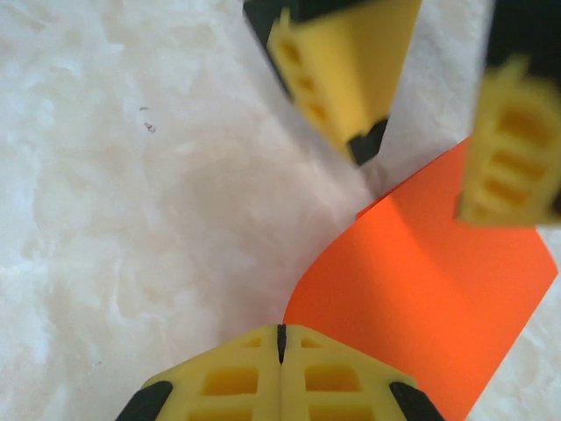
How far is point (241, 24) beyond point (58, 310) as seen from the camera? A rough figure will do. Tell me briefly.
Point (241, 24) sits 8 centimetres further back.
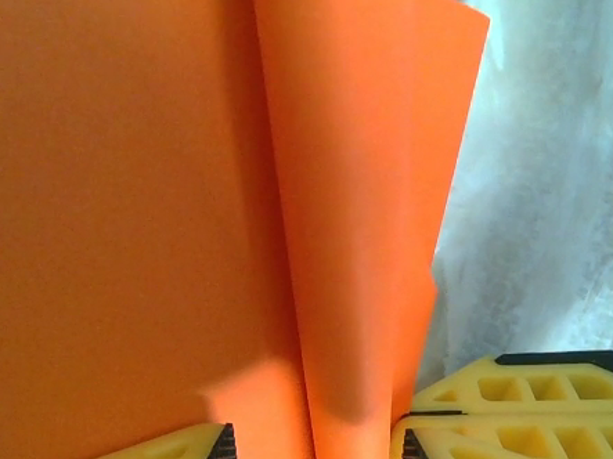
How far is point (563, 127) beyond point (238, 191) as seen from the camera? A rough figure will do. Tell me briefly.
Point (563, 127) sits 10 centimetres further back.
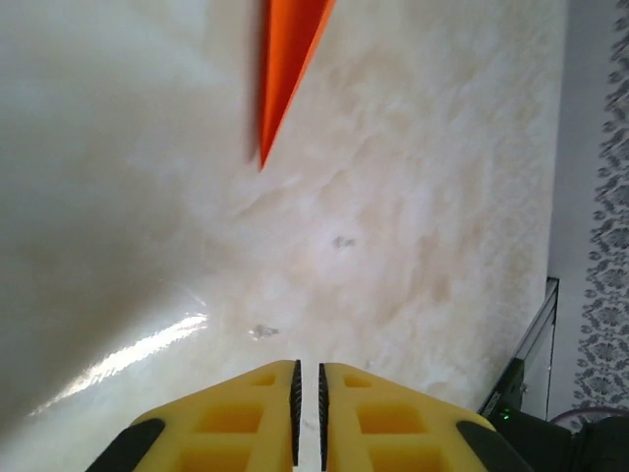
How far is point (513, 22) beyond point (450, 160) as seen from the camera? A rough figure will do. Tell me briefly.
Point (513, 22) sits 6 centimetres further back.
